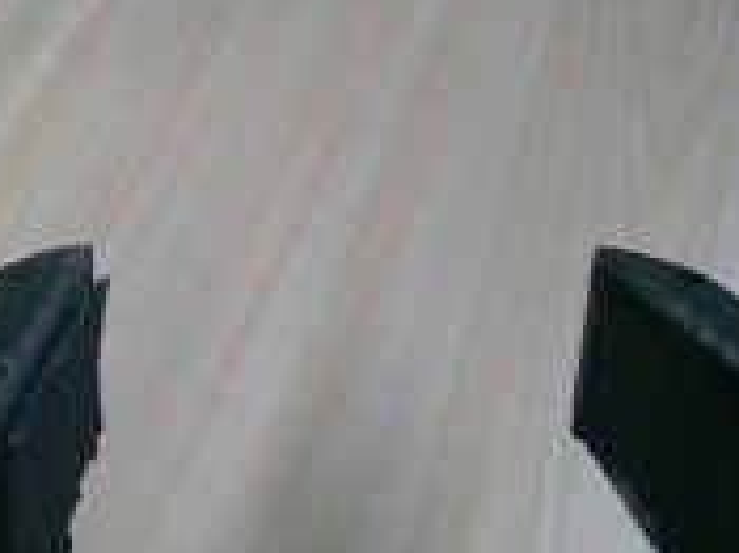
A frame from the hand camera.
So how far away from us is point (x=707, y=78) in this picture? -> 25.8cm
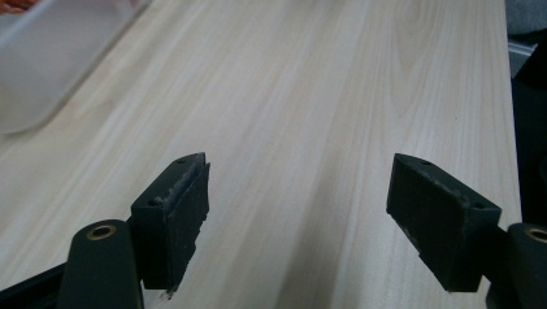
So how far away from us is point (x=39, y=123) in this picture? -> 16.1cm
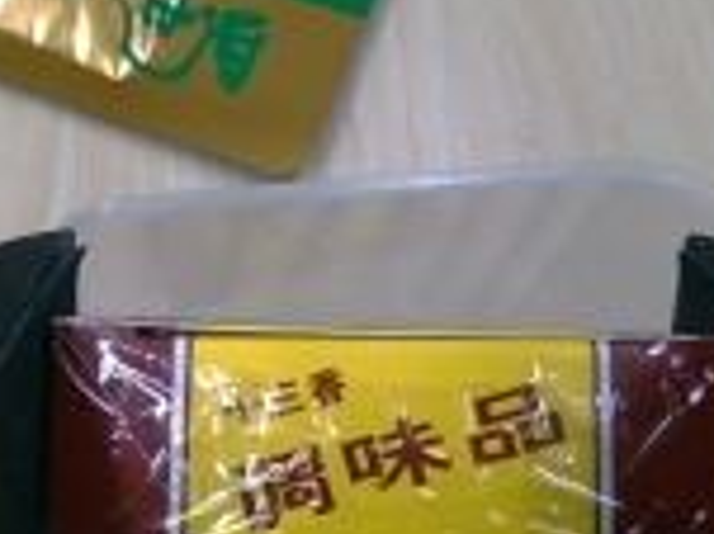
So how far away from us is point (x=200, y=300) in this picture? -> 19.5cm
